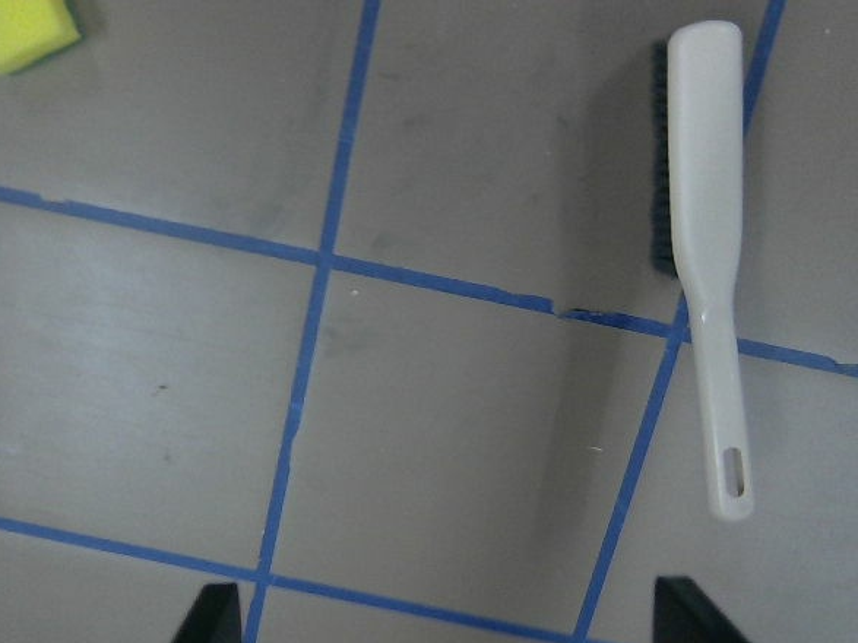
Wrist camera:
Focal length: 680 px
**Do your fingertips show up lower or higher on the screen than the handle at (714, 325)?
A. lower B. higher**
A

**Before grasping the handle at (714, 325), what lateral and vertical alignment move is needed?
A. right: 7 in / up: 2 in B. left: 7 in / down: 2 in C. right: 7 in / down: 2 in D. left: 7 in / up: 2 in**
A

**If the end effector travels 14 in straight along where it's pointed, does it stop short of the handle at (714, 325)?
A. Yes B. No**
B

